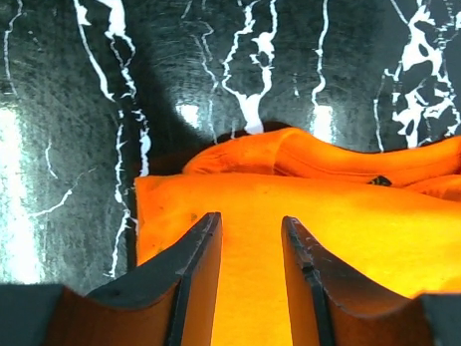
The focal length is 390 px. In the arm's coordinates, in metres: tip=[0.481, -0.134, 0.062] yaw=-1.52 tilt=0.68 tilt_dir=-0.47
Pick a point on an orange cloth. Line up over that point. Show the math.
Orange cloth: pixel (428, 232)
Where the gripper would land: (231, 203)
Gap right in the picture ≈ 0.107 m
Gap up in the picture ≈ -0.026 m
Picture right, in the arm's axes = (cos(yaw), sin(yaw)) = (cos(-1.52), sin(-1.52)) = (0.051, -0.999)
Picture up, in the arm's axes = (-sin(yaw), cos(yaw)) = (0.999, 0.051)
Move = gap right * picture right + gap up * picture up = 0.107 * (0.051, -0.999) + (-0.026) * (0.999, 0.051) = (-0.021, -0.108) m
Target = tip + move = (0.481, -0.134) + (-0.021, -0.108) = (0.460, -0.242) m
Length of the move = sqrt((-0.021)^2 + (-0.108)^2) = 0.110 m
Lined up already (within 0.02 m)? 0.110 >= 0.02, so no
